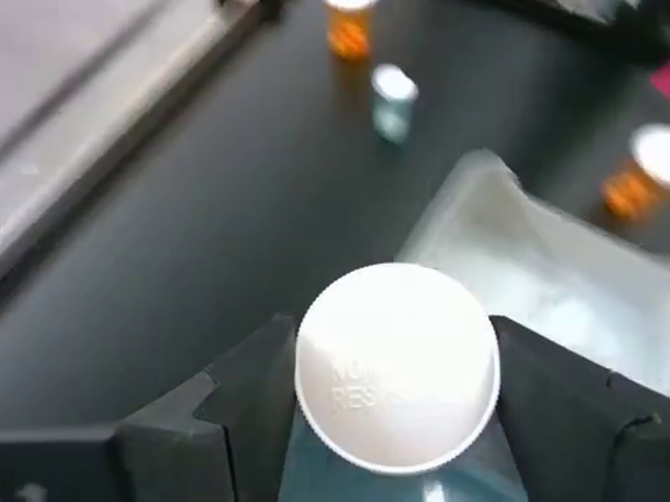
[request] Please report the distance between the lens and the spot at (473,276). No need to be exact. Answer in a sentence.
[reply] The depth is 360 millimetres.
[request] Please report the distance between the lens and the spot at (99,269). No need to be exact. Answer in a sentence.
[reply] The depth is 382 millimetres.
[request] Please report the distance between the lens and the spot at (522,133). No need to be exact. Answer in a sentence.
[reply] The depth is 418 millimetres.
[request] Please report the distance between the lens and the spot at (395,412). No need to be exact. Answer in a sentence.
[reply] The depth is 95 millimetres.
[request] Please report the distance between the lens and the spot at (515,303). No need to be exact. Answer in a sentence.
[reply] The depth is 350 millimetres.
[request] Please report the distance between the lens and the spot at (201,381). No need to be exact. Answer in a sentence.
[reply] The depth is 71 millimetres.
